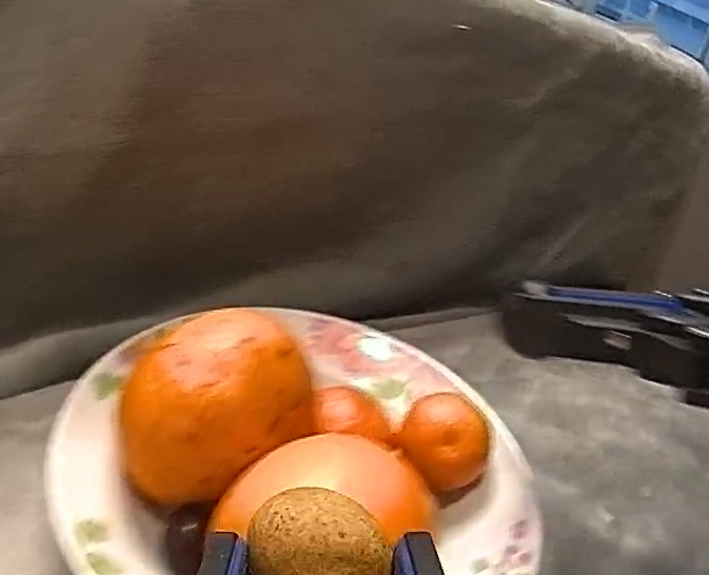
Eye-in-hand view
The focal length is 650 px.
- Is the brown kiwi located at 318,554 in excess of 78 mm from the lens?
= Yep.
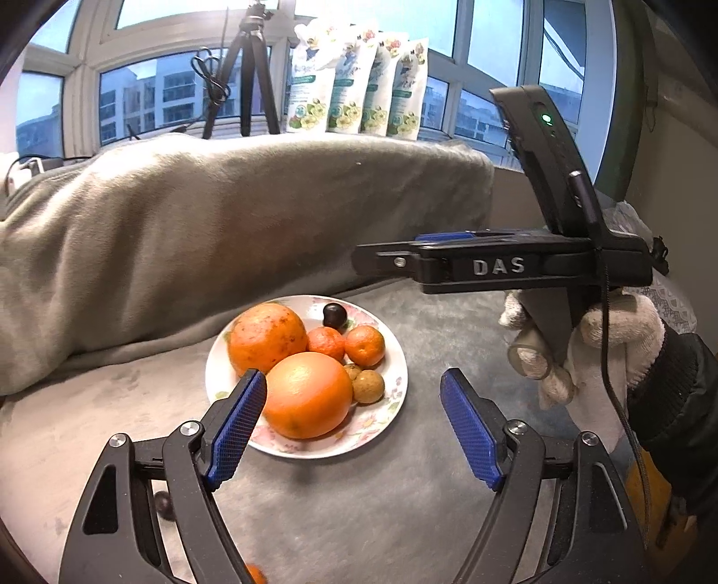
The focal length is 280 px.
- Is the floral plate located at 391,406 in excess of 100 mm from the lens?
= Yep.
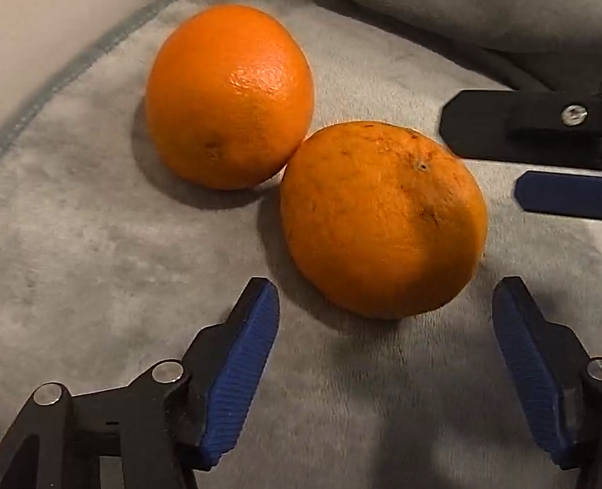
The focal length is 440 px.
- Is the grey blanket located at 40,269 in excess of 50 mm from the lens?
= Yep.
